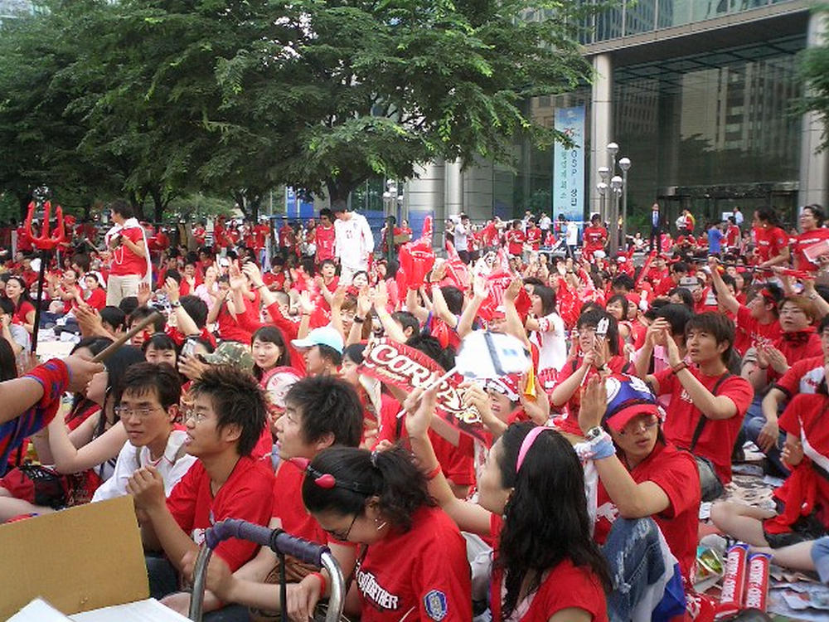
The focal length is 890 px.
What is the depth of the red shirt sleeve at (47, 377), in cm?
195.0
